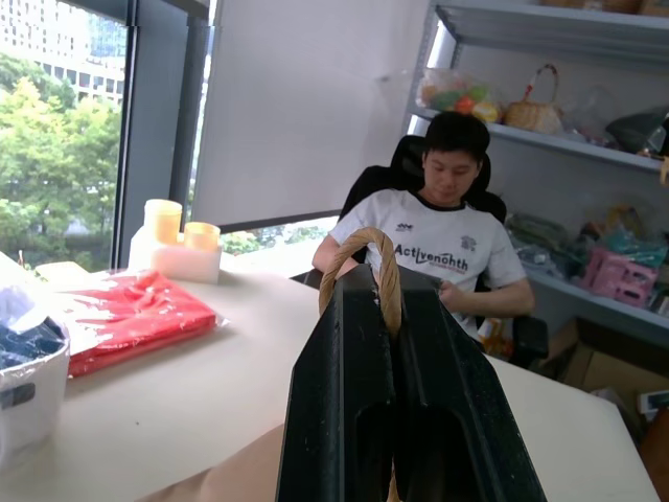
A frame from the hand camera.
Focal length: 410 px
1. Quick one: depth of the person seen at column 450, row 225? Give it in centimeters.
about 114.7 centimeters
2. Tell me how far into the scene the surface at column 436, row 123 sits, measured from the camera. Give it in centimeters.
about 105.6 centimeters
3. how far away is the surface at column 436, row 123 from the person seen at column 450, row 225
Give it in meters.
about 0.277 meters
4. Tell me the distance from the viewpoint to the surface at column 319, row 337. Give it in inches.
about 2.8 inches
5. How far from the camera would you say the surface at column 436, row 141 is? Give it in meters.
about 1.054 meters
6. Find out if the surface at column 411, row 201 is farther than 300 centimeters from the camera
no
